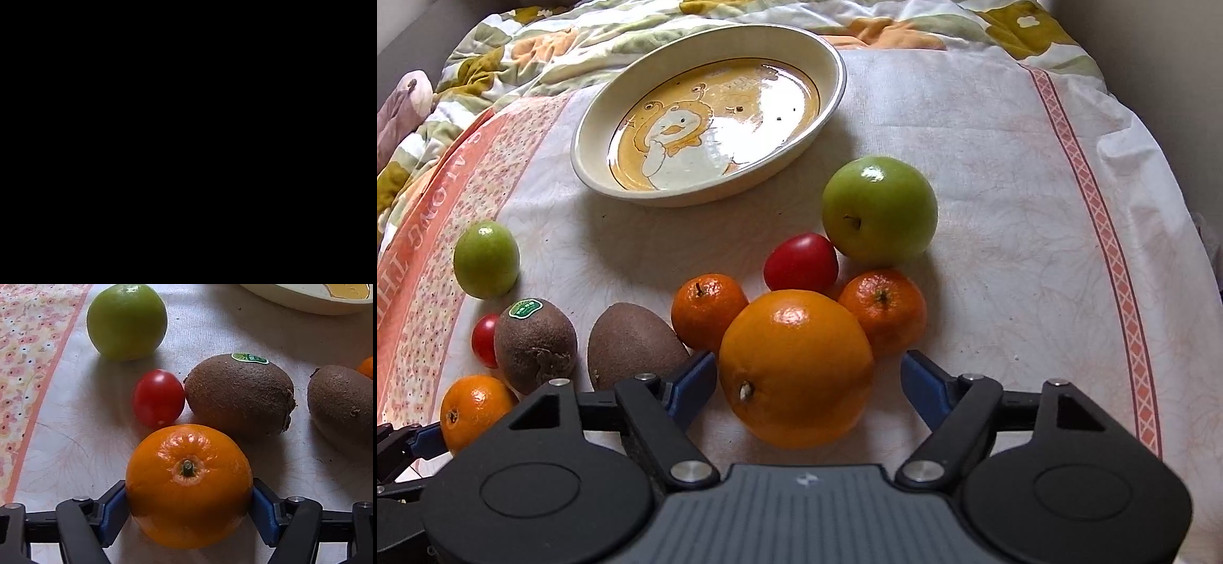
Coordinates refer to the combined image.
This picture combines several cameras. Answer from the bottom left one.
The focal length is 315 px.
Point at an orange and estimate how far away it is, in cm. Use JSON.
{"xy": [189, 485], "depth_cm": 11.8}
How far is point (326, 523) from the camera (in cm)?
9.2
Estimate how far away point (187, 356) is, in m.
0.216
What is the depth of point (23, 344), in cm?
22.1
